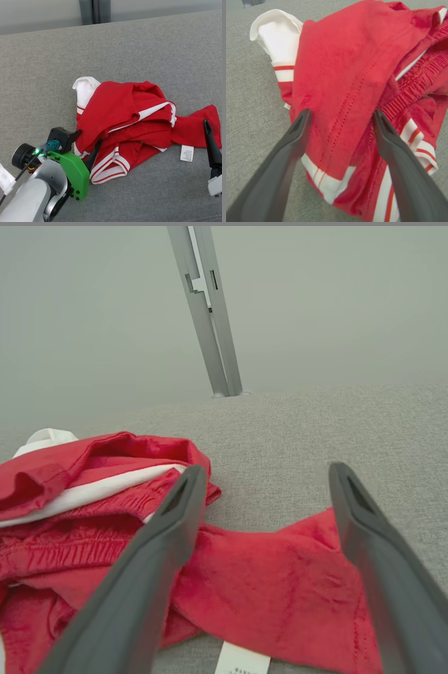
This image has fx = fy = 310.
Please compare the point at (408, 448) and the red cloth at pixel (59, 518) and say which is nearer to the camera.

The red cloth at pixel (59, 518)

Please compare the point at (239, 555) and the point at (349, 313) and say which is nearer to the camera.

The point at (239, 555)

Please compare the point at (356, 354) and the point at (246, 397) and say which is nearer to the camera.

The point at (246, 397)

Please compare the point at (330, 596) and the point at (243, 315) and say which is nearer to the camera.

The point at (330, 596)

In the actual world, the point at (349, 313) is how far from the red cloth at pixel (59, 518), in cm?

62.8 centimeters

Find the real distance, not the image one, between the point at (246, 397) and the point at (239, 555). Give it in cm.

29.9 centimeters

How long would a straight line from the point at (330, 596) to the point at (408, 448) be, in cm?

17.4 centimeters

